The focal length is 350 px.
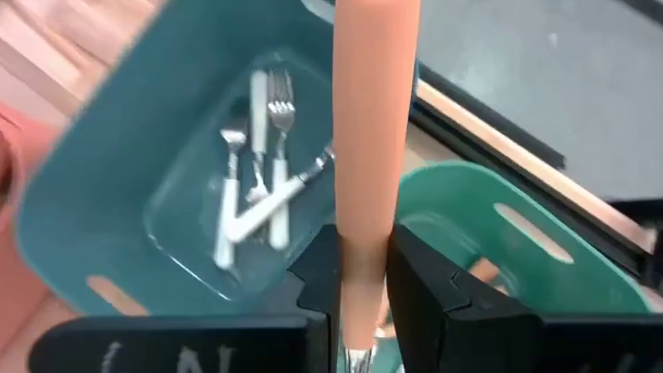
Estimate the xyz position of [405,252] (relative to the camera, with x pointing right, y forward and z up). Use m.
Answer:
(0.018, 0.085, -0.016)

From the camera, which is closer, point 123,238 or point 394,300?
point 394,300

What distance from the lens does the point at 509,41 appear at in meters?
1.24

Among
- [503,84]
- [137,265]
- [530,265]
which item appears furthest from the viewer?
[503,84]

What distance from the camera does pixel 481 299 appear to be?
0.06 metres

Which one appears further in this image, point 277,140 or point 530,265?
point 277,140

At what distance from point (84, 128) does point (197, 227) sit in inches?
5.09

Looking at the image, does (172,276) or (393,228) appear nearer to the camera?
(393,228)

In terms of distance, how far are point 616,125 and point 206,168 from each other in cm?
138.3

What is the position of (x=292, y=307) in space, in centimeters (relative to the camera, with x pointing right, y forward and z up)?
(-0.7, 6.1, -2.1)

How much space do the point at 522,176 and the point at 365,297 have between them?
0.922 ft

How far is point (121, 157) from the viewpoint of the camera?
0.973 ft

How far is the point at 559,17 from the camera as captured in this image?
4.063 feet

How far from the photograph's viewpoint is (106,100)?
26.1 cm

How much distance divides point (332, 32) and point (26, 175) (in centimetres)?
24.6

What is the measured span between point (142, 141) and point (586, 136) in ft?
4.46

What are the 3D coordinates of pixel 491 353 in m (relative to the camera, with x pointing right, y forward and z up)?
(0.022, 0.048, -0.023)

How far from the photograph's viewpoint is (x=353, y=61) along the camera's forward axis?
7.7cm

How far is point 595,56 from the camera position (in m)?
1.21

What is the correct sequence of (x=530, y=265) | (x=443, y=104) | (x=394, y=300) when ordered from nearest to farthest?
1. (x=394, y=300)
2. (x=530, y=265)
3. (x=443, y=104)

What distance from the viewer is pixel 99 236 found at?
0.951 feet

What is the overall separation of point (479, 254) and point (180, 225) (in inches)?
11.07

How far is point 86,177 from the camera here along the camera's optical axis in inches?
10.91
